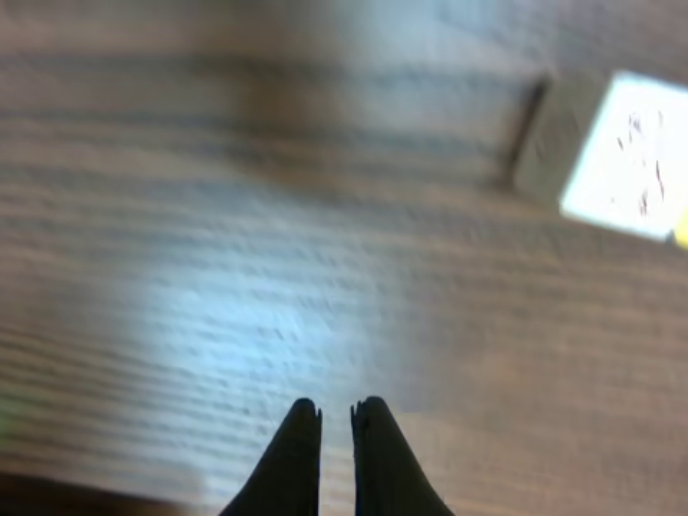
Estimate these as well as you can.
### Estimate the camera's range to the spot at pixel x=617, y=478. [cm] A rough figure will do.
about 19 cm

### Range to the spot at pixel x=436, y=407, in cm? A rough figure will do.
about 17 cm

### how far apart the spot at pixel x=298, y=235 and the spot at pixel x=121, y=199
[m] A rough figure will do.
about 0.05 m

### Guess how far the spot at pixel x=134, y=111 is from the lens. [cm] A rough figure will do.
about 12 cm

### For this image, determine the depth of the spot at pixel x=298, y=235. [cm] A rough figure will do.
about 14 cm

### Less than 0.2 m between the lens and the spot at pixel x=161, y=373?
yes

